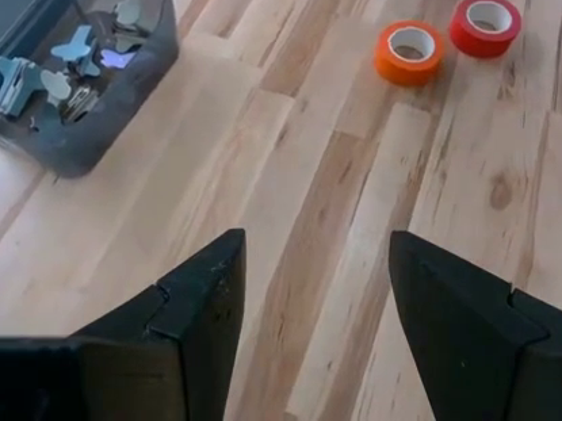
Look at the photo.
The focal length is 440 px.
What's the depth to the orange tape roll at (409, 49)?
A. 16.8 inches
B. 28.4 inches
A

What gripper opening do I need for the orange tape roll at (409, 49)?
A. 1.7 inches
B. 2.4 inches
B

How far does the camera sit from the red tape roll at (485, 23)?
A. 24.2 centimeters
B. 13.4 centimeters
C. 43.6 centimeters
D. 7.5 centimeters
C

